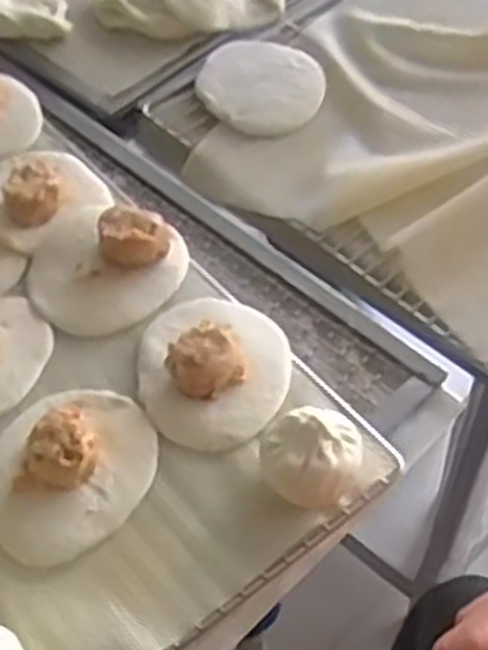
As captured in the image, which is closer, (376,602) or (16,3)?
(16,3)

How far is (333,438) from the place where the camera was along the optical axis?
1.521 feet

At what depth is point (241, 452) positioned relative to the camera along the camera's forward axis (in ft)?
1.67

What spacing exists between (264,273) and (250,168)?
0.09 meters

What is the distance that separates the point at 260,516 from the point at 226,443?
0.05 metres

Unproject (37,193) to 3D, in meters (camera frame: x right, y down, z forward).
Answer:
(-0.128, -0.079, 0.606)

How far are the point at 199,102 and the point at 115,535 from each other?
355mm

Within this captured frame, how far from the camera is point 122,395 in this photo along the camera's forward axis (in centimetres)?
53.4

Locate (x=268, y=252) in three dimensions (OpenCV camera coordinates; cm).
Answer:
(1.7, -4.5, 61.4)

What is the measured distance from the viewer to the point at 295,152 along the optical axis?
662 millimetres

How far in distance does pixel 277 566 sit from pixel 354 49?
1.417 ft

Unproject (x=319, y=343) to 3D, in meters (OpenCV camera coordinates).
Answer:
(0.047, 0.013, 0.563)

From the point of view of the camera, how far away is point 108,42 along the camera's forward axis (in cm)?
76.9

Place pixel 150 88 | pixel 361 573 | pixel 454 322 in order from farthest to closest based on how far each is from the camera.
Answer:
pixel 361 573 > pixel 150 88 > pixel 454 322

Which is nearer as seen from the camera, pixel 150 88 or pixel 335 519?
pixel 335 519

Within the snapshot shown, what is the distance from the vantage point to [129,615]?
1.470 ft

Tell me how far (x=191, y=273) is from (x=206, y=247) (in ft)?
0.13

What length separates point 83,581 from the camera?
462mm

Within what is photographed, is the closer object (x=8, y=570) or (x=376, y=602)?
(x=8, y=570)

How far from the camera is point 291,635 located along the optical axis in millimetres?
1157

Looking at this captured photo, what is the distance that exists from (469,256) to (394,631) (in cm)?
73.6

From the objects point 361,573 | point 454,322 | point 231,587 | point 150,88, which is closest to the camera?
point 231,587

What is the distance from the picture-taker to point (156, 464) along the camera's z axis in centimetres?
50.3
